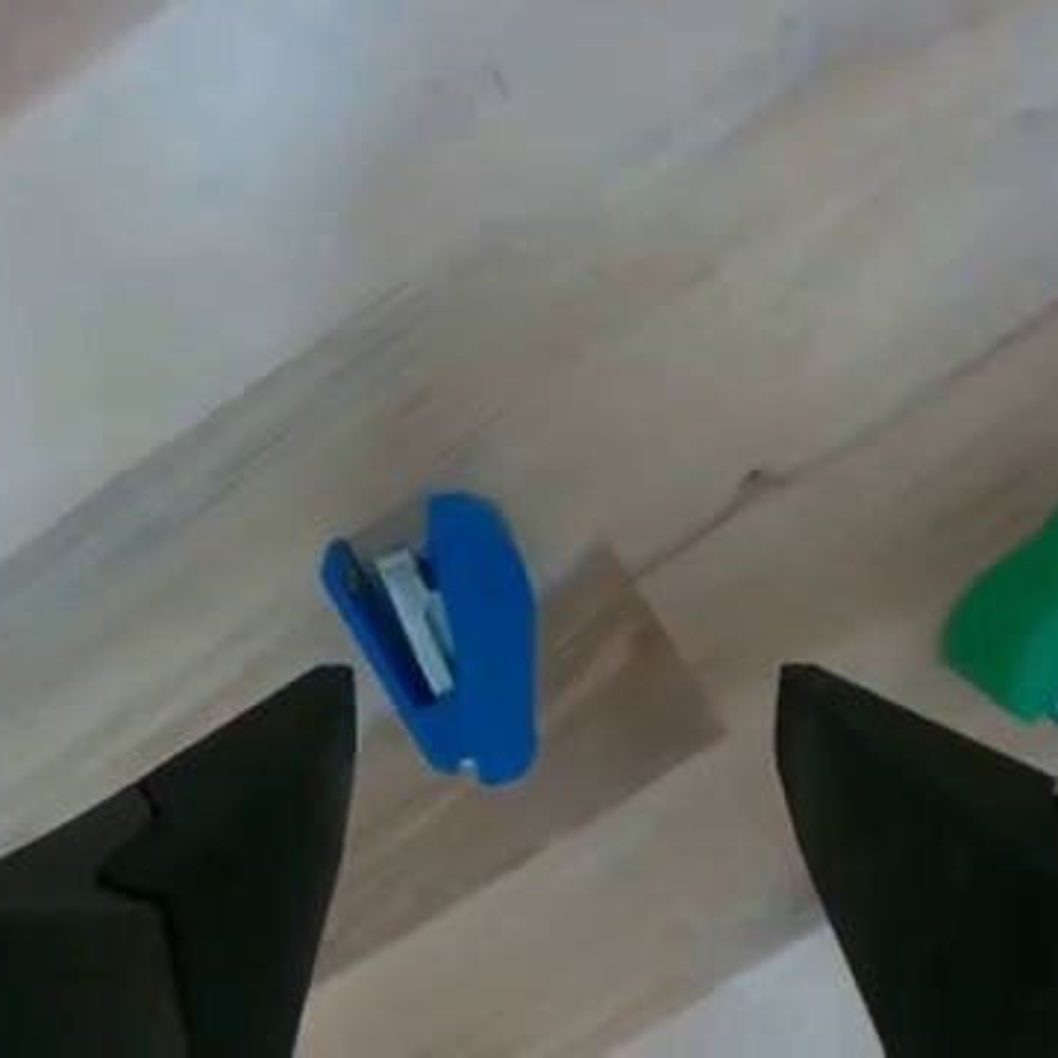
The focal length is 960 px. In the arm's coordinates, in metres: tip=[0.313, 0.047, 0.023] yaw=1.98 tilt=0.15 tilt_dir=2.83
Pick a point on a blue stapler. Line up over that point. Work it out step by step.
Blue stapler: pixel (436, 603)
Where the gripper would land: (548, 649)
Error right in the image ≈ -0.015 m
Error up in the image ≈ 0.006 m
Image right, in the arm's axes = (cos(yaw), sin(yaw)) = (cos(1.98), sin(1.98)) = (-0.398, 0.917)
Image up, in the arm's axes = (-sin(yaw), cos(yaw)) = (-0.917, -0.398)
Move = error right × image right + error up × image up = -0.015 × (-0.398, 0.917) + 0.006 × (-0.917, -0.398) = (0.000, -0.016) m
New position = tip + move = (0.313, 0.047) + (0.000, -0.016) = (0.313, 0.031) m
Length of the move = √(0.000² + (-0.016)²) = 0.016 m
Lined up before moving (within 0.02 m)? 0.016 < 0.02, so yes
